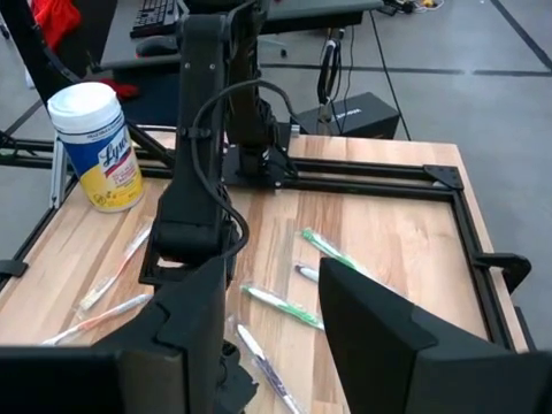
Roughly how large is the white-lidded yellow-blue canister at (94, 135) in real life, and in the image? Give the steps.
Actual span ~ 22.5 cm
Edge pixels: (75, 85), (122, 209)
Apparent span = sqrt((122 - 75)**2 + (209 - 85)**2) = 133 px
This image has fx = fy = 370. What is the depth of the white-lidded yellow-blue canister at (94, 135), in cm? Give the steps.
Distance from the camera = focal length * actual span / apparent span = 370 * 22.5 / 133 = 62.6 cm
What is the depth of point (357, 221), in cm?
65.3
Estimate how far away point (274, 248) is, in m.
0.623
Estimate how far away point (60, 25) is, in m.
1.393
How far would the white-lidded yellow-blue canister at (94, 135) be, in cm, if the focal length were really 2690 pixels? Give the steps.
Distance from the camera = focal length * actual span / apparent span = 2690 * 22.5 / 133 = 455.1 cm
